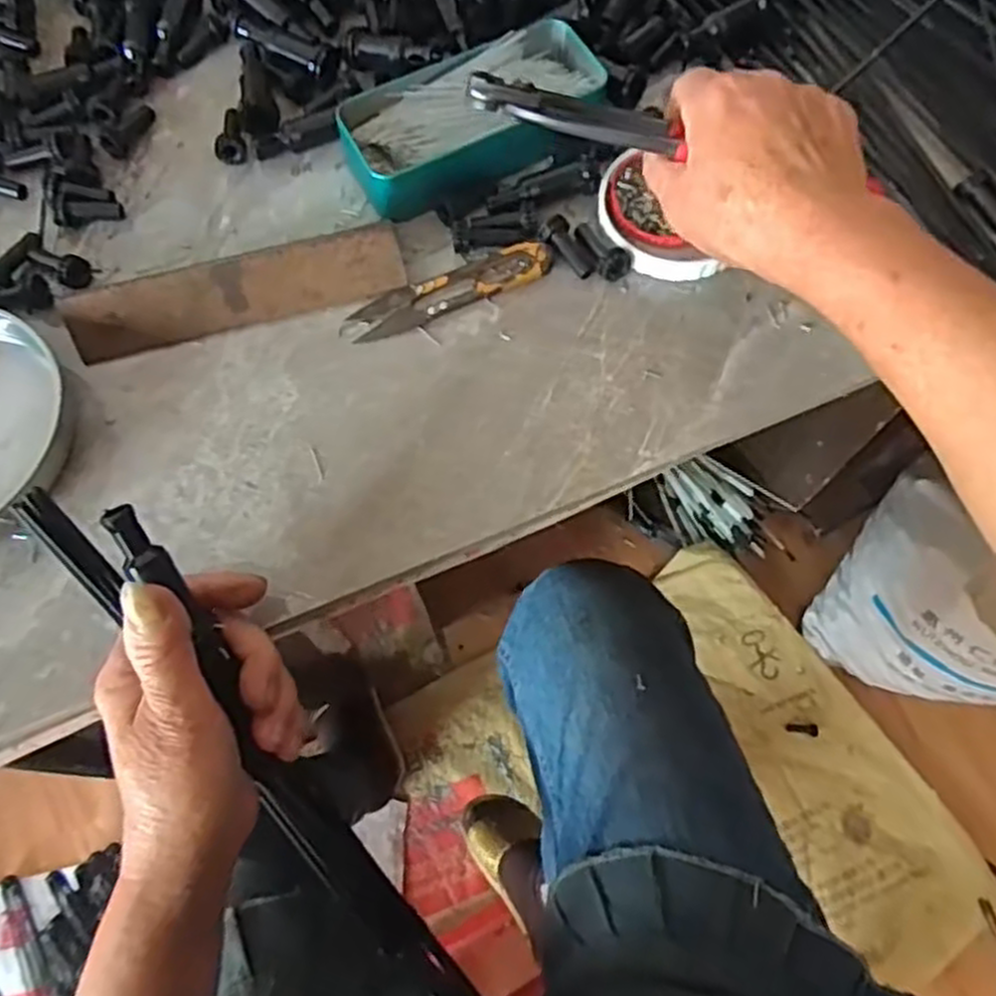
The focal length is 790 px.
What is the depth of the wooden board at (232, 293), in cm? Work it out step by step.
Edges: (68, 332), (400, 253)
Actual span ≈ 18.5 cm
Apparent span = sqrt((400 - 68)^2 + (332 - 253)^2) = 341 px
Depth = focal length * actual span / apparent span = 790 * 18.5 / 341 = 42.9 cm
